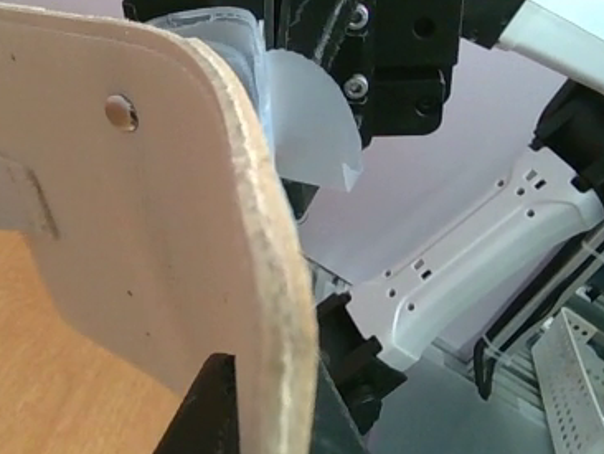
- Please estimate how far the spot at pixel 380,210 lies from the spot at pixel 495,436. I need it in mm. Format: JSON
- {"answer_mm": 294}
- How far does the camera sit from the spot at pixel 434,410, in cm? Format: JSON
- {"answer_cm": 76.5}
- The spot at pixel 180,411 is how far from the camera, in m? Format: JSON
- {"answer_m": 0.076}
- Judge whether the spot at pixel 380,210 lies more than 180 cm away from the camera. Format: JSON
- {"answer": false}
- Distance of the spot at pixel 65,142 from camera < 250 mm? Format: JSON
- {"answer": true}
